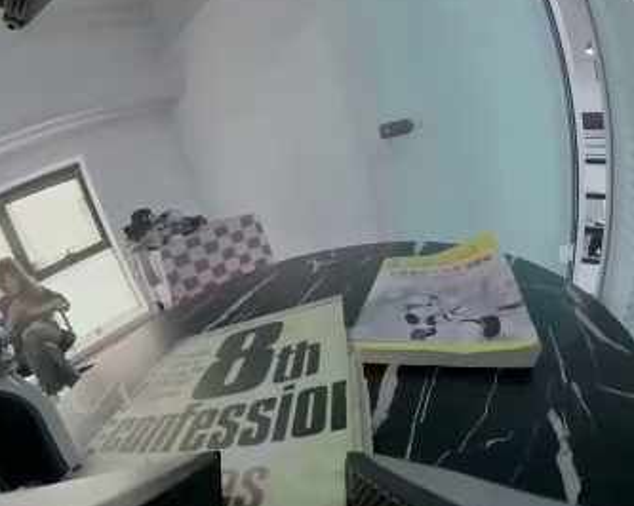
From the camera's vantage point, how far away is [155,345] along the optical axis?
0.447m

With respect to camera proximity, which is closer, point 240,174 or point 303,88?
point 303,88

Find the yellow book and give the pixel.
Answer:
(450, 309)

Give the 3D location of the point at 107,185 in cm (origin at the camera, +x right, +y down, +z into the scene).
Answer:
(-203.8, -75.8, 246.3)

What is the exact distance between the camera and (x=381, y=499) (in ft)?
0.211

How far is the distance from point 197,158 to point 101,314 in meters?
1.961

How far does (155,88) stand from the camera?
2.513 meters

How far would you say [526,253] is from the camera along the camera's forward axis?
51.99 inches

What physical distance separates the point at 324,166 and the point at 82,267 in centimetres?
260.9

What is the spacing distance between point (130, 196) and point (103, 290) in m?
1.045

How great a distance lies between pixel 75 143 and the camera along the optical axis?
7.299 ft

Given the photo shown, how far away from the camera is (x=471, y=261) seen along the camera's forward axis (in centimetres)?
39.6

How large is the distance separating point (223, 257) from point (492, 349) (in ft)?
4.961

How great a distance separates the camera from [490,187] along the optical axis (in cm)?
133.3

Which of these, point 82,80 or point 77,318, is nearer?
point 82,80

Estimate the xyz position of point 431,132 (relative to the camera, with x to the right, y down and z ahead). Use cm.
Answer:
(57.5, -62.1, 141.7)

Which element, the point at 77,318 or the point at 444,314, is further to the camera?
the point at 77,318

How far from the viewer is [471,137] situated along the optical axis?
130.8 cm
